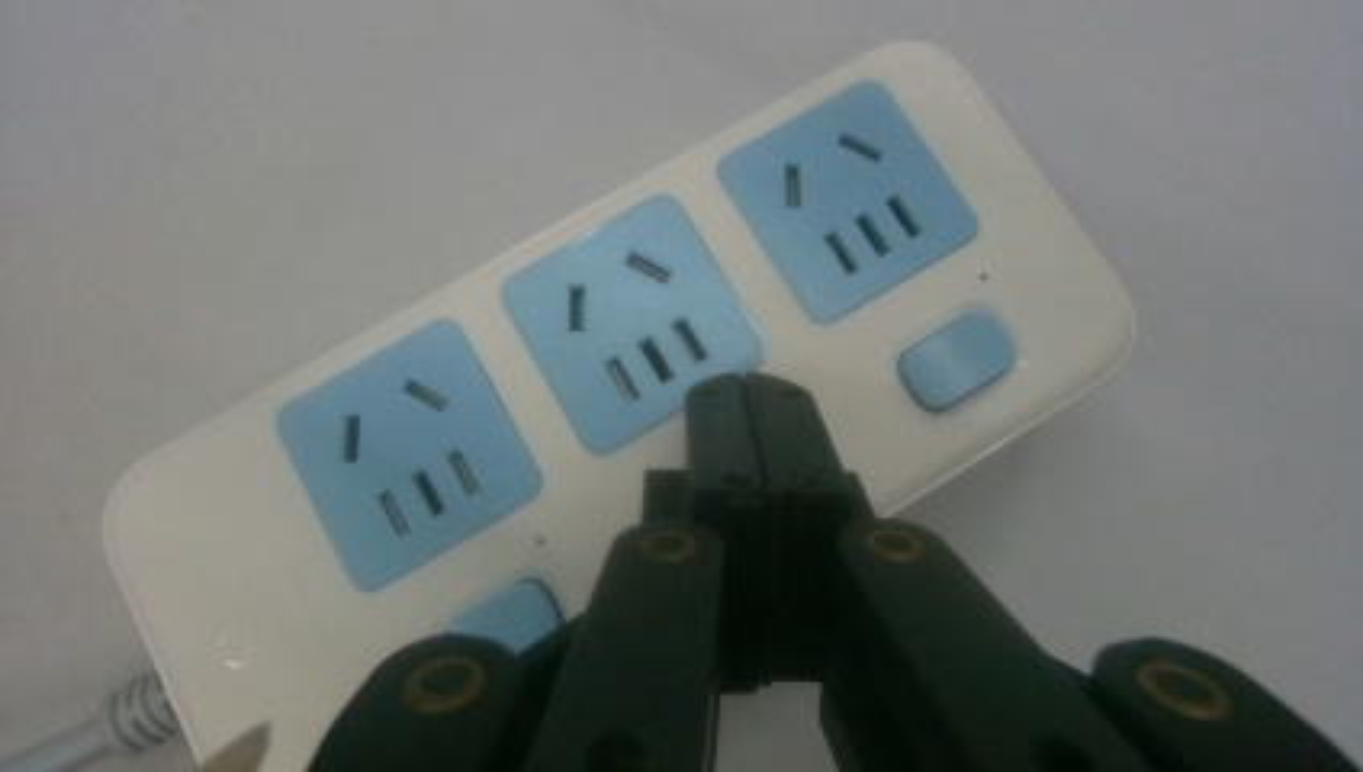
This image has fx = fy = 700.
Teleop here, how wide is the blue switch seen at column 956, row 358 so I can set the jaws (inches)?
0.4in.
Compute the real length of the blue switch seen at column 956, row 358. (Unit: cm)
1.9cm.
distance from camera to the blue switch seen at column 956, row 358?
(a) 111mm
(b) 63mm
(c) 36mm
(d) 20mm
a
